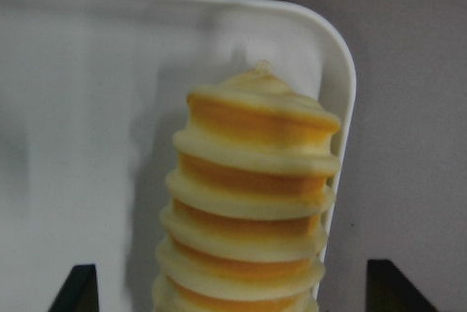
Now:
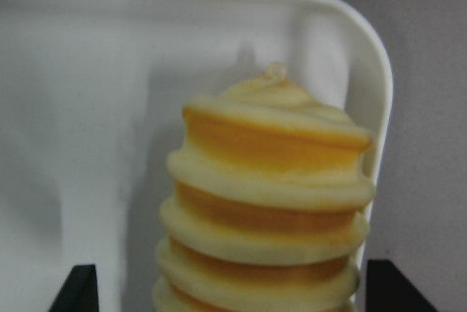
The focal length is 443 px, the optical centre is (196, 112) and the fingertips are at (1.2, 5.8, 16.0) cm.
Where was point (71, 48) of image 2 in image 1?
[94, 45]
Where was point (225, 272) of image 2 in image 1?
[218, 227]
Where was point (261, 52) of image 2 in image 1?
[251, 52]
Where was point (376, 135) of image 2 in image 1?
[342, 123]
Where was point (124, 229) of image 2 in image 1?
[131, 200]
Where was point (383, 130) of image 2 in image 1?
[348, 119]
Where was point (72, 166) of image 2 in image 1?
[90, 145]
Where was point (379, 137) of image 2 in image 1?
[345, 125]
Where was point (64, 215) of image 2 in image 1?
[80, 187]
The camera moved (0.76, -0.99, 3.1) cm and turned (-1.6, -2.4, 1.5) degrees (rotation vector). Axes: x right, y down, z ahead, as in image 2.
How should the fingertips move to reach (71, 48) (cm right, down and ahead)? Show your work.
Match in image 1: (94, 45)
Lens distortion: small
Corrected for the turn = (94, 45) rotated by (1.6, 2.4, -1.5) degrees = (111, 35)
Disparity in x = 111 − 71 = 40 px
Pixels from centre = 111 − 196 = -85 px
Depth = (focal length × move right − pixels from centre × move ahead) / disparity = (443 × 0.76 − (-85) × 3.1) / 40 = (336.68 − (-263.5)) / 40 = 600.18 / 40 = 15.0 cm
Right of the camera = (x − centre x) × depth / focal length = (71 − 196) × 15.0 / 443 = -4.2 cm
Down from the camera = (y − centre y) × depth / focal length = (48 − 112) × 15.0 / 443 = -2.2 cm
From the fingertips = (right, down, depth) − fingertips = (-4.2, -2.2, 15.0) − (1.2, 5.8, 16.0) = (-5.4, -8.0, -1.0) cm
If I closed now, would that point be between the fingertips? no
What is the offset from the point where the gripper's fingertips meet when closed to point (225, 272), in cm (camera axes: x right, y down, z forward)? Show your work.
Match in image 1: (218, 227)
Lens distortion: small
Corrected for the turn = (218, 227) rotated by (1.6, 2.4, -1.5) degrees = (239, 213)
Disparity in y = 213 − 272 = -59 px
Pixels from centre = 213 − 112 = 101 px
Depth = (focal length × move down − pixels from centre × move ahead) / disparity = (443 × (-0.99) − 101 × 3.1) / (-59) = (-438.57 − 313.1) / (-59) = -751.67 / (-59) = 12.7 cm
Right of the camera = (x − centre x) × depth / focal length = (225 − 196) × 12.7 / 443 = 0.8 cm
Down from the camera = (y − centre y) × depth / focal length = (272 − 112) × 12.7 / 443 = 4.6 cm
From the fingertips = (right, down, depth) − fingertips = (0.8, 4.6, 12.7) − (1.2, 5.8, 16.0) = (-0.4, -1.2, -3.3) cm
If I closed now, would that point be between the fingertips? maybe
